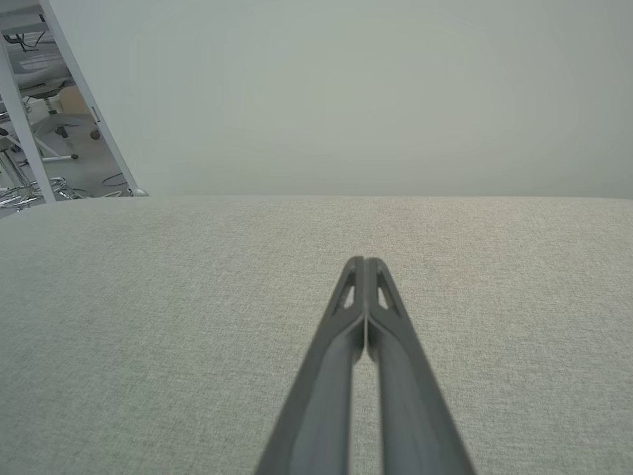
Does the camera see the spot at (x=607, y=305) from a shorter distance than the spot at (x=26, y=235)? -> Yep.
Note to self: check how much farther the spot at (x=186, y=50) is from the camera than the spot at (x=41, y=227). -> It's 12.9 centimeters deeper.
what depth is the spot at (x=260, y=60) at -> Its depth is about 60.1 centimeters.
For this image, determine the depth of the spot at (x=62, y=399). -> That's 25.0 centimeters.
